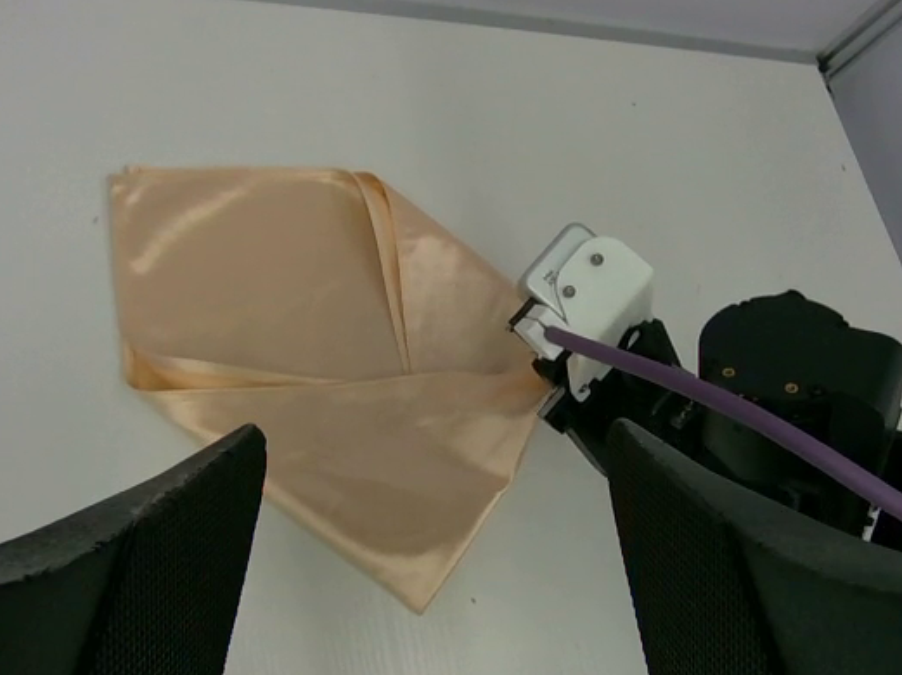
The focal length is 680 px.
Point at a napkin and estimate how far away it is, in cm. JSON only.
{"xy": [289, 312], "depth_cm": 47.1}
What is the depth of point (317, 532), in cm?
42.8
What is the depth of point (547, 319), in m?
0.298
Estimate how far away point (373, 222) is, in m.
0.499
